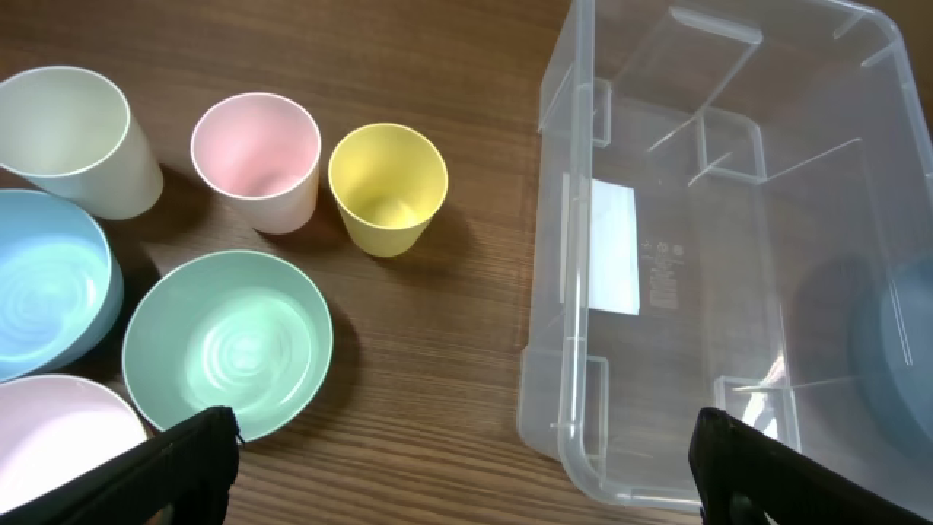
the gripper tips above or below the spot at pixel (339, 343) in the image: Below
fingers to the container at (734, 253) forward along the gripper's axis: 12.8 inches
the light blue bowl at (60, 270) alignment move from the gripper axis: Left by 10.9 inches / down by 2.8 inches
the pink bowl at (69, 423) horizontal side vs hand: Left
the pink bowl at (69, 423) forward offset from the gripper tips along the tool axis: 5.7 inches
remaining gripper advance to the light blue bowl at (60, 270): 8.4 inches
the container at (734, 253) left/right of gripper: Right
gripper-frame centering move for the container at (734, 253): Right by 9.7 inches / down by 4.3 inches
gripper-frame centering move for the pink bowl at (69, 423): Left by 9.7 inches / down by 5.7 inches
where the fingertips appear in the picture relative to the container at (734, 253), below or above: Below
